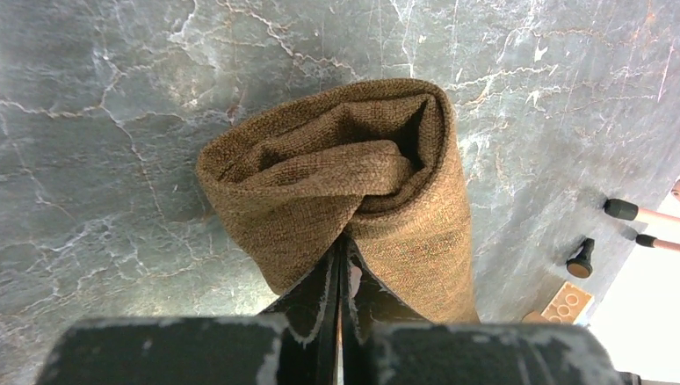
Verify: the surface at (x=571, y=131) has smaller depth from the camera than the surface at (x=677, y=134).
yes
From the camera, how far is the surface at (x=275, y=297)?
It's roughly 15.2 centimetres from the lens.
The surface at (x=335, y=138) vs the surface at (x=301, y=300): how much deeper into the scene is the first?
Around 3.5 centimetres deeper.
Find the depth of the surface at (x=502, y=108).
19.4 centimetres.
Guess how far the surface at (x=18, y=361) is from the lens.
I'd say 10.2 centimetres.
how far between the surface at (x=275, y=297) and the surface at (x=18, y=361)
I get 7.9 centimetres.
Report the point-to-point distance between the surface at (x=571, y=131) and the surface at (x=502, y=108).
Best guess: 10.1 centimetres.
